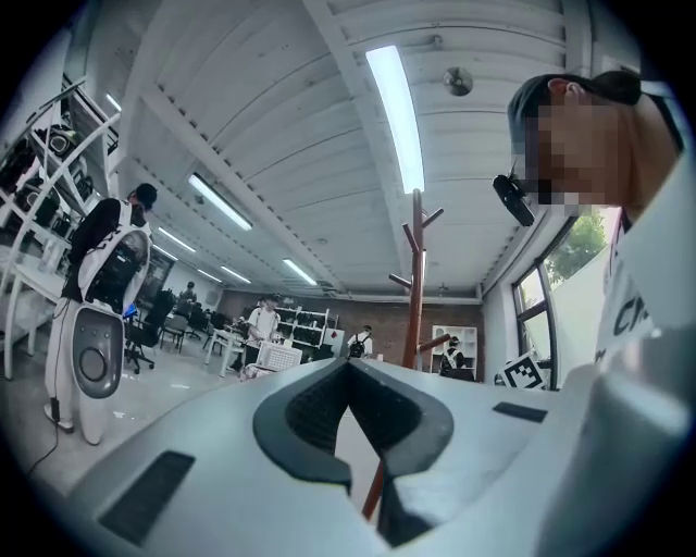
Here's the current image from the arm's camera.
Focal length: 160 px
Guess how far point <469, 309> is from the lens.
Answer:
I'd estimate 358 cm.
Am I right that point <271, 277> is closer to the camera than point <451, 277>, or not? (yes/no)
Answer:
no
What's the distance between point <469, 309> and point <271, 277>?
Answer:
That's roughly 601 cm.
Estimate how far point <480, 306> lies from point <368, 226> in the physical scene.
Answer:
roughly 351 cm
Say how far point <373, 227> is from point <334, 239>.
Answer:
~84 cm
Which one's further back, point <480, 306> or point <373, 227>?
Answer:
Point <480, 306> is the more distant one.
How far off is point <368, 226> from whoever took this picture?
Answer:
Its depth is about 258 cm.
